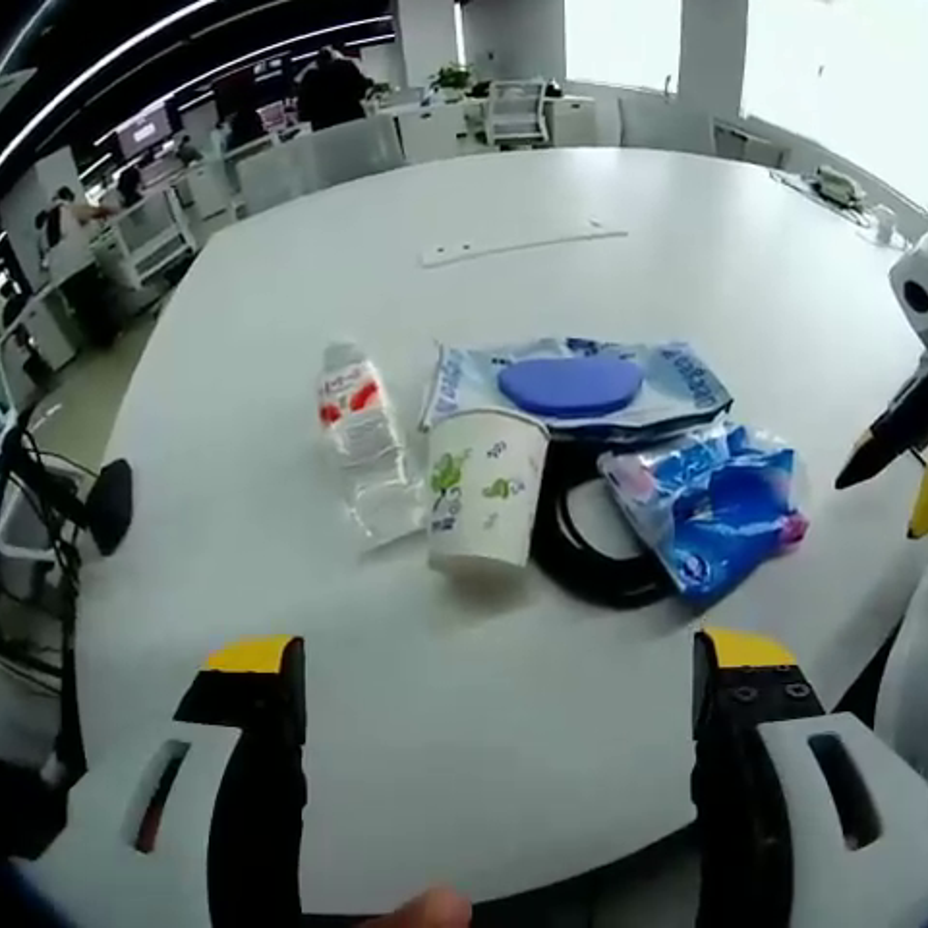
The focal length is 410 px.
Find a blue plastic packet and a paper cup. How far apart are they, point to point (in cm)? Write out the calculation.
Blue plastic packet: at (704, 497), depth ~ 22.7 cm
Paper cup: at (484, 472), depth ~ 20.9 cm
Offset in the image plane ~ 13.4 cm
Depth offset = 22.7 - 20.9 = 1.8 cm
Total distance = sqrt(offset in the image plane**2 + depth offset**2) = sqrt(13.4**2 + 1.8**2) = 13.5 cm
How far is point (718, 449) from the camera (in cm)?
25.2
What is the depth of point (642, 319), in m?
0.377
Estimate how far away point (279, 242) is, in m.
0.581
